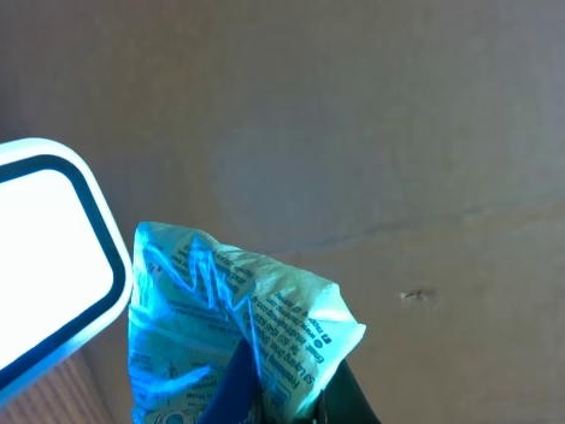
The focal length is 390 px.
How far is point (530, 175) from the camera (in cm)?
21.5
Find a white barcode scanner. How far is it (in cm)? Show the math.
Location: (24, 263)
Endpoints: (25, 139), (25, 386)
Span in the image = 386 − 139 = 247 px
Physical span ≈ 9.3 cm
Distance from the camera = focal length × physical span / span in the image = 390 × 9.3 / 247 = 14.7 cm
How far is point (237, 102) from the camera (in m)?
0.230
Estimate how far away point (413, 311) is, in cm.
24.2
